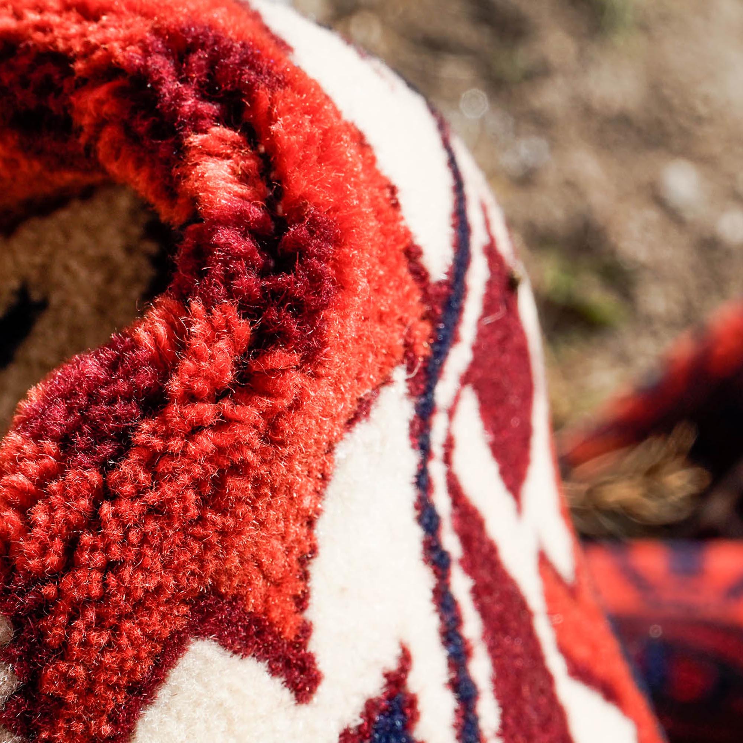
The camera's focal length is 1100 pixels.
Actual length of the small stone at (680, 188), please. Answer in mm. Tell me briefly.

I'd say 20 mm.

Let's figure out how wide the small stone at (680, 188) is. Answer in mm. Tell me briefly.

About 14 mm, judging by the image.

